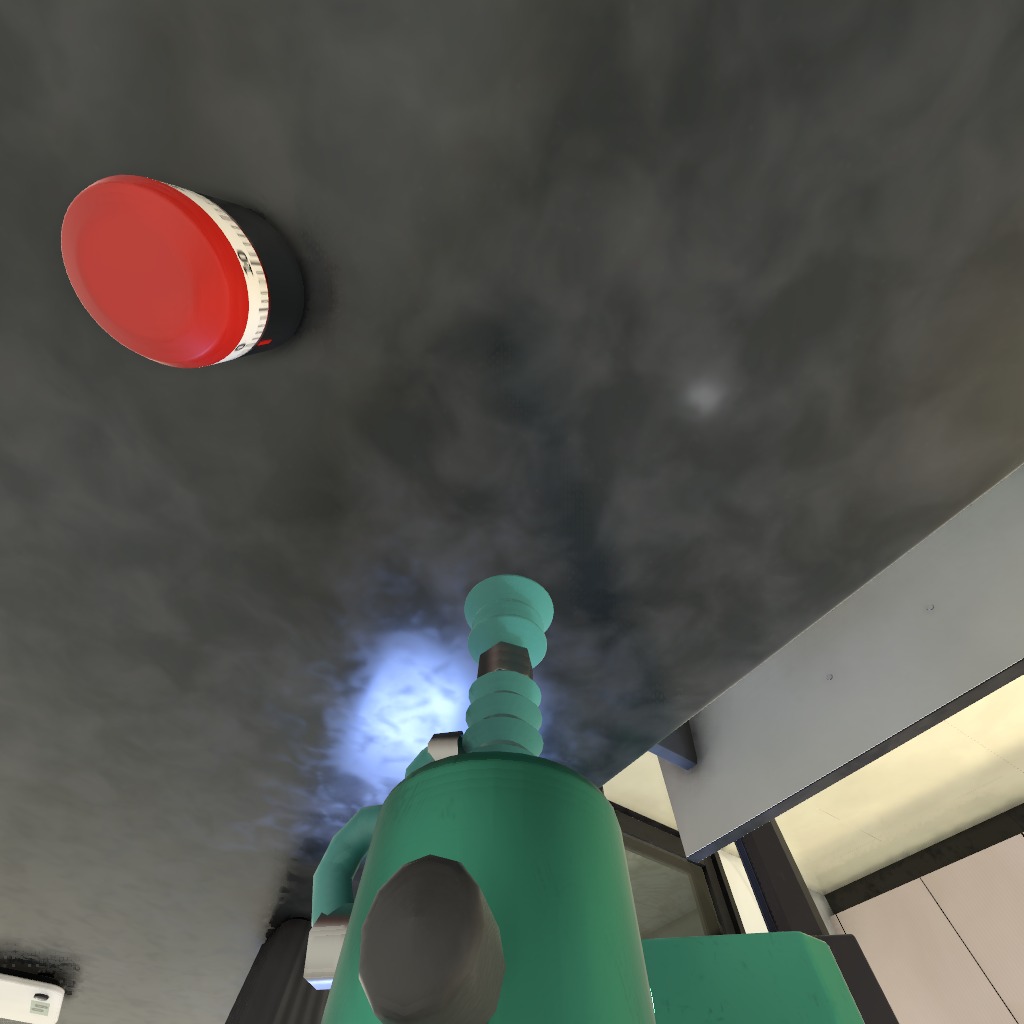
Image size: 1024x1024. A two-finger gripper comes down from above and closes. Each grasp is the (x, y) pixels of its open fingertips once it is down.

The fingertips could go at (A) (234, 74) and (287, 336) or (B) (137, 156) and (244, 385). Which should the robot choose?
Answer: B

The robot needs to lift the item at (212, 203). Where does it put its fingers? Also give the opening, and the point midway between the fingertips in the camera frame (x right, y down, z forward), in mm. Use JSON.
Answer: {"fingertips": [[164, 153], [229, 385]], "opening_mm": 83, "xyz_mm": [-127, -94, 177]}

